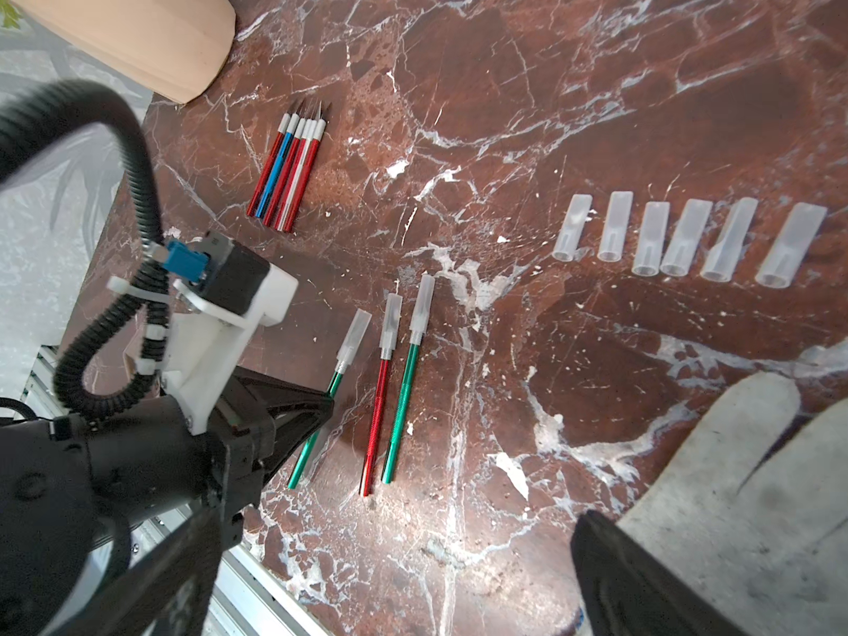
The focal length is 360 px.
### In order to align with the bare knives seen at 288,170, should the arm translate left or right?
Left.

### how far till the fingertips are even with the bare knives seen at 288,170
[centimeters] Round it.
34 cm.

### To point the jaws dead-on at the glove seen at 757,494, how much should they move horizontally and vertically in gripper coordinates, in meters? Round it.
Right 0.17 m, down 0.05 m.

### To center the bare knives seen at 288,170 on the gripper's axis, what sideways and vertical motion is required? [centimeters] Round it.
Left 12 cm, up 5 cm.

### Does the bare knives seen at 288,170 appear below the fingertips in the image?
No.

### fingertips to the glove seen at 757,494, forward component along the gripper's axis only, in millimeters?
53 mm.

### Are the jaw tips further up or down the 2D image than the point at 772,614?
Up.

